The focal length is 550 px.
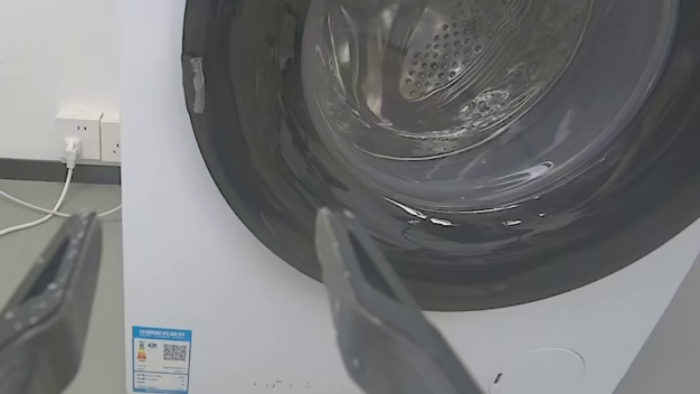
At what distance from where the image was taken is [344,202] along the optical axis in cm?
54.0

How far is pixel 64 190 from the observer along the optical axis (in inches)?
43.52

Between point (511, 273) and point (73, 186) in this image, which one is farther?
point (73, 186)

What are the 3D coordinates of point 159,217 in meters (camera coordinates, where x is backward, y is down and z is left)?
(-0.532, 0.021, 0.190)

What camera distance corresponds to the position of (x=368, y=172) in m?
0.56

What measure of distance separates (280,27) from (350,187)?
173 mm

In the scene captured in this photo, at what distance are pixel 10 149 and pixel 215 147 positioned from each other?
0.89 m

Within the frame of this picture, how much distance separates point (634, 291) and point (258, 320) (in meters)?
0.43

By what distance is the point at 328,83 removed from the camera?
514 mm

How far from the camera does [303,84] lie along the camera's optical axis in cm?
48.9

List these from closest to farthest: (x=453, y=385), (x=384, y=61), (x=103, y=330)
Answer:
(x=453, y=385)
(x=384, y=61)
(x=103, y=330)

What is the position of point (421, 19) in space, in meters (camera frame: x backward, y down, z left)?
(-0.515, -0.159, -0.062)

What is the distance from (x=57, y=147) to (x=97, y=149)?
0.303 feet

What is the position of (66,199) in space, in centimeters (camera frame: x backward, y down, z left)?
(-108.3, 0.6, 60.0)

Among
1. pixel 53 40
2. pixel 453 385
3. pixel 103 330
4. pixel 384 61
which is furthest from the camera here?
pixel 53 40

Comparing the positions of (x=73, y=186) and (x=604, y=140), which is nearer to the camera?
(x=604, y=140)

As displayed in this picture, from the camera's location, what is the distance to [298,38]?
0.46 metres

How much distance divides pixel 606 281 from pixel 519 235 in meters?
0.17

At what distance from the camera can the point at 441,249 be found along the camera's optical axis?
1.894 feet

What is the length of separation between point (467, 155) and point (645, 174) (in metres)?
0.15

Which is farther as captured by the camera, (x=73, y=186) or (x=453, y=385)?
(x=73, y=186)

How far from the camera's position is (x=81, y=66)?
1033 mm

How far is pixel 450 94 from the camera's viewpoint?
0.56m
